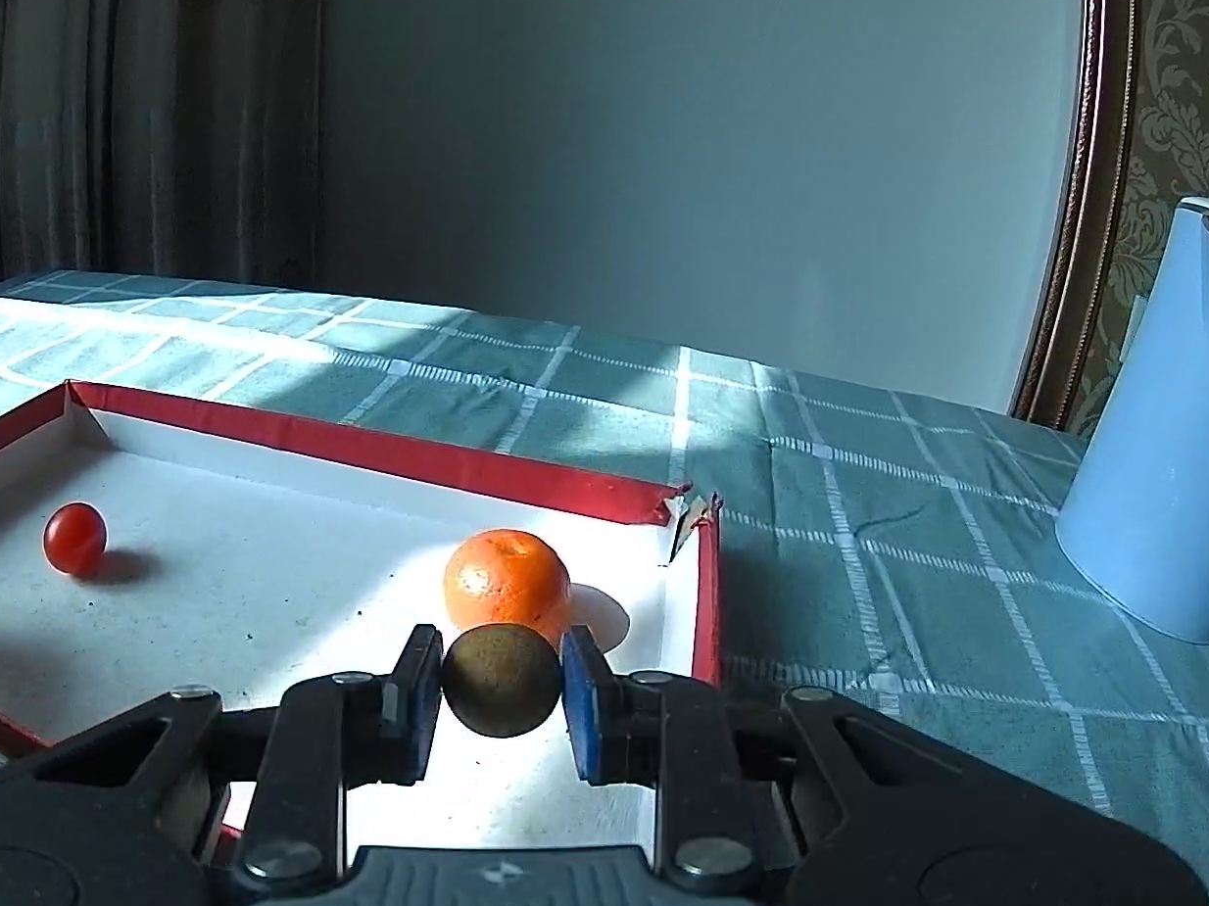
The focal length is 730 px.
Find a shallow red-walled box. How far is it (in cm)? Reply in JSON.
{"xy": [352, 433], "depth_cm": 31.5}
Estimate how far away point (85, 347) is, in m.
0.472
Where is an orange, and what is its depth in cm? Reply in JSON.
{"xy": [507, 585], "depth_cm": 23.5}
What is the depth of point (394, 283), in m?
1.298
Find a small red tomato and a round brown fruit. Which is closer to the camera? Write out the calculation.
Small red tomato: at (74, 538), depth ≈ 24.5 cm
Round brown fruit: at (504, 683), depth ≈ 12.5 cm
Compare the depths: 12.5 < 24.5
Closer to the camera: round brown fruit
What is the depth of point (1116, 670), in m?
0.245
